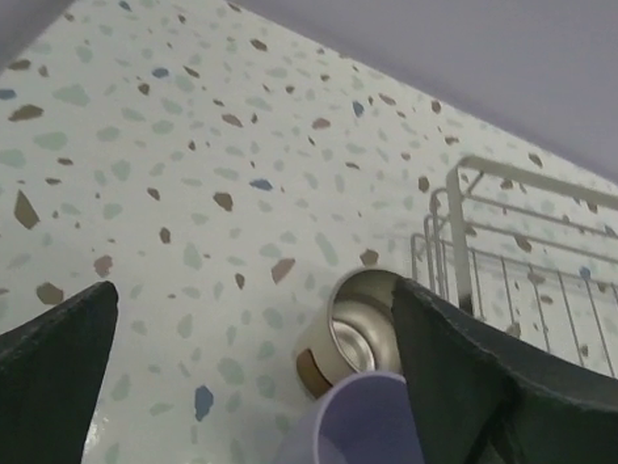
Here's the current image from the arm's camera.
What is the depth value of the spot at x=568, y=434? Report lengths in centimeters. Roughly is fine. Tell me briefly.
6 centimetres, roughly.
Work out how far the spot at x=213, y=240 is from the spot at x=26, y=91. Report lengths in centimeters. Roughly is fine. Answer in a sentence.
My estimate is 20 centimetres.
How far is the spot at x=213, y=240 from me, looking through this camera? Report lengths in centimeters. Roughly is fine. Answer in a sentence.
The camera is 39 centimetres from the spot at x=213, y=240.
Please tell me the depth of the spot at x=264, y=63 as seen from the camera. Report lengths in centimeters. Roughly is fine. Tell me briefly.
51 centimetres from the camera.
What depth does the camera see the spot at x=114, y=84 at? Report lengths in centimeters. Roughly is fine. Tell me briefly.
Roughly 43 centimetres from the viewpoint.
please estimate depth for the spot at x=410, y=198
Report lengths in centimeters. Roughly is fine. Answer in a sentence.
The camera is 49 centimetres from the spot at x=410, y=198.
